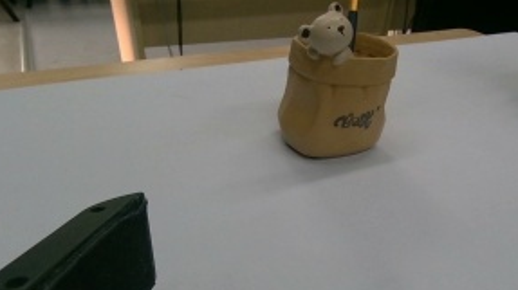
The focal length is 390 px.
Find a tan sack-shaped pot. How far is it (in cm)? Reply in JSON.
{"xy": [334, 94], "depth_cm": 26.8}
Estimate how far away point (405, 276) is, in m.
0.213
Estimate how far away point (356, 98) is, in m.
0.273
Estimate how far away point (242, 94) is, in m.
0.380
